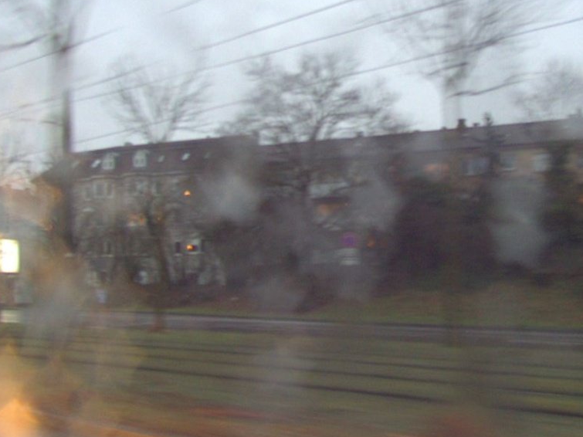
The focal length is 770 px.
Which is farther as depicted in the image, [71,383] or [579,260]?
[579,260]

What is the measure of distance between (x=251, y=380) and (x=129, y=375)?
7.31 ft

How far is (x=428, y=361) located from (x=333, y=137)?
2326cm

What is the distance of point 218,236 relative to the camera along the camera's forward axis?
177ft

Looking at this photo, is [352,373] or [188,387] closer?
[188,387]

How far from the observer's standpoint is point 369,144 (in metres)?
39.9

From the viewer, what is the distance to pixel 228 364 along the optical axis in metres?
13.8

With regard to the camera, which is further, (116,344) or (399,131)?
(399,131)

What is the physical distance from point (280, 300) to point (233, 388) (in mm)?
27954

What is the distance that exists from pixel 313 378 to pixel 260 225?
3365 cm

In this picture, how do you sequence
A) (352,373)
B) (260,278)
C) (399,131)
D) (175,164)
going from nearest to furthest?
(352,373) → (399,131) → (260,278) → (175,164)

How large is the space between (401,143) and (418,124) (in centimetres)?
323

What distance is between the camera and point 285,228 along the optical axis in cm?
4599

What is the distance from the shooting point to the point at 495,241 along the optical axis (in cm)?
3080

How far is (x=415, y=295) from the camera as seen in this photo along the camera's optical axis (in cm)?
3187

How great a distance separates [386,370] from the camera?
12366mm

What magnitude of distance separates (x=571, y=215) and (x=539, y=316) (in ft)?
17.3

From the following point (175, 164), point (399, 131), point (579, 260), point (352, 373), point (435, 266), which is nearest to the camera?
point (352, 373)

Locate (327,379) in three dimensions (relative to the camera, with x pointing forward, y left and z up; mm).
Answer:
(11274, -544, -2321)

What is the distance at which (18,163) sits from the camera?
3224 cm

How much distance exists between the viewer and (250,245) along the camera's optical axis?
42.9 meters

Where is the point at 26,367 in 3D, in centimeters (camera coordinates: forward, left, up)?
(1404, 478, -262)

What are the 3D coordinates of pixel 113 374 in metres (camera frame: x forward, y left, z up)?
(12.48, 2.87, -2.46)
